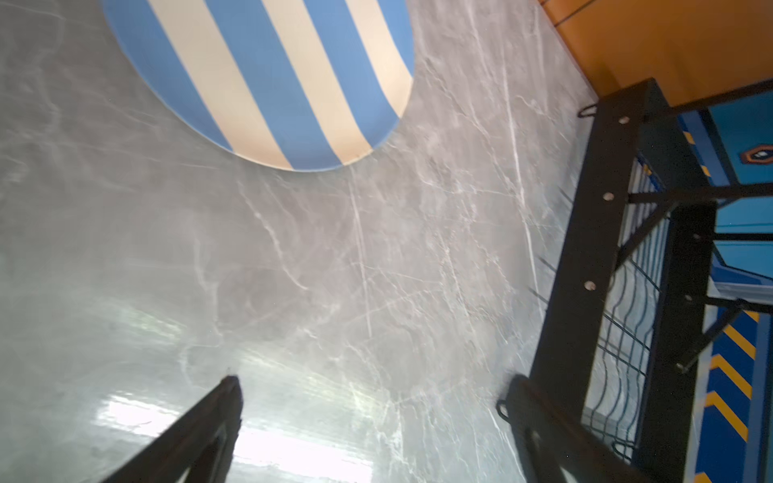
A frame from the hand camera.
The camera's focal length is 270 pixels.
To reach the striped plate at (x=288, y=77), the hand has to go left.
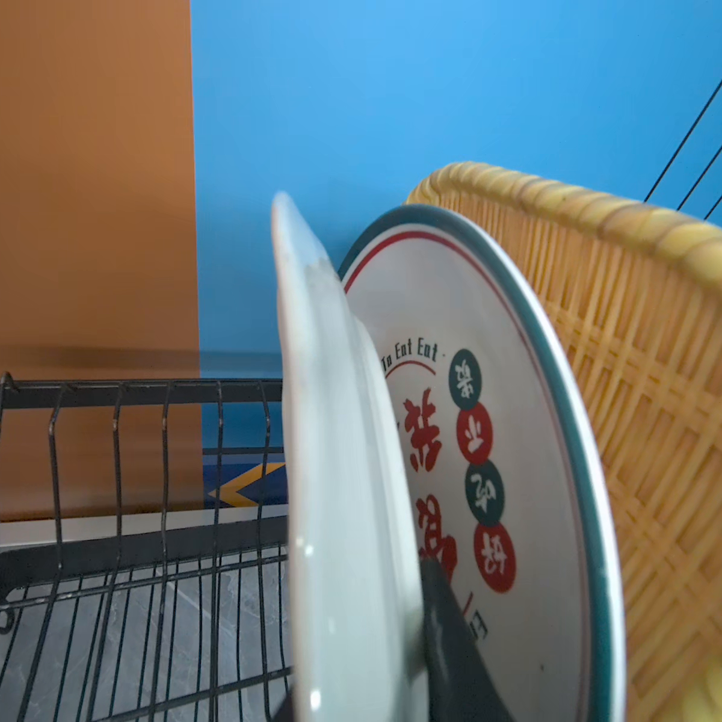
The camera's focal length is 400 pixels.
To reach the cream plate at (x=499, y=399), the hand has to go right.
